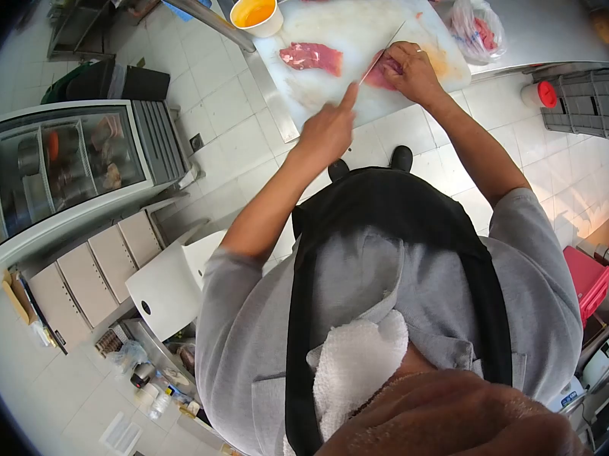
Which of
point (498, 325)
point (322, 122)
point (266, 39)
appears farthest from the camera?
point (266, 39)

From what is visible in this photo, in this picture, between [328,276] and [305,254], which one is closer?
[328,276]

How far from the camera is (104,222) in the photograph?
1.173 meters

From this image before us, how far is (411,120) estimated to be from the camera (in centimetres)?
109.7

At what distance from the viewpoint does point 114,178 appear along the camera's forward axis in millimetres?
839

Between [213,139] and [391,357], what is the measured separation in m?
1.527

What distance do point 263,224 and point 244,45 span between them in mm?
404

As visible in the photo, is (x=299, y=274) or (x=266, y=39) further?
(x=266, y=39)

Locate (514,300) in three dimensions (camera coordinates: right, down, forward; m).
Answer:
(0.180, 0.066, 0.136)

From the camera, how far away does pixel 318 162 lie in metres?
0.327

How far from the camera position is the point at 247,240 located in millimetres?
343

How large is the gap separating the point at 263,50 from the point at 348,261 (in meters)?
0.458

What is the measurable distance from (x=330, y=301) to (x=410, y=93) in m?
0.359

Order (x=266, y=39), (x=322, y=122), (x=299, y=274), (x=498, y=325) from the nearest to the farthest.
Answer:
(x=498, y=325), (x=299, y=274), (x=322, y=122), (x=266, y=39)

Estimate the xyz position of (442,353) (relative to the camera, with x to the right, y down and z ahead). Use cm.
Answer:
(9.2, 8.7, 12.4)

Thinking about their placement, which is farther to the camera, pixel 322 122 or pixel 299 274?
pixel 322 122

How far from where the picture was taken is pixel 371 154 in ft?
3.908

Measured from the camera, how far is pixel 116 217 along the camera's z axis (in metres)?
1.183

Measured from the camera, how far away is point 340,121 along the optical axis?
31.6 cm

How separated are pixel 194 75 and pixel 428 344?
68.77 inches

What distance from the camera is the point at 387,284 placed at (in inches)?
6.75

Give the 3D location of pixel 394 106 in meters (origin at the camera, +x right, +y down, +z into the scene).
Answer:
(0.172, -0.236, 0.391)

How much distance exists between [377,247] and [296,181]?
0.177 m
